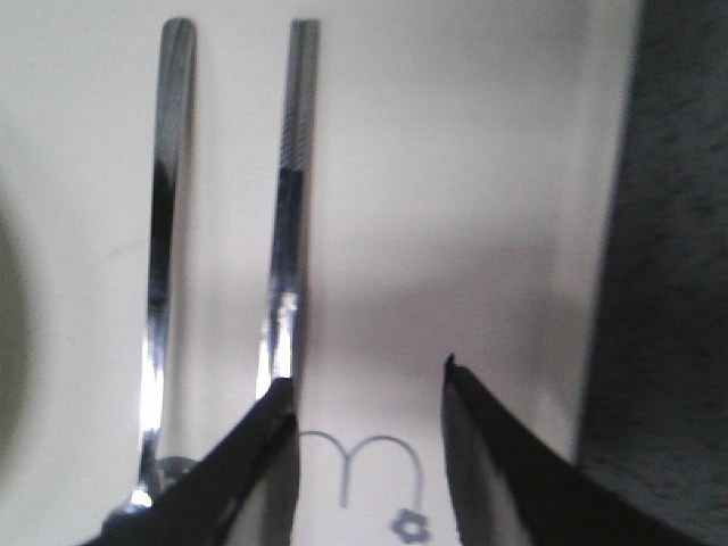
true distance the surface at (x=188, y=363) to the surface at (x=325, y=134) (millimeters)	82
estimated depth of the surface at (x=105, y=412) (millimeters)	179
Euclidean the surface at (x=468, y=190)–the surface at (x=382, y=170) (millimeters)	25
depth to the surface at (x=325, y=134) (millimeters)	162
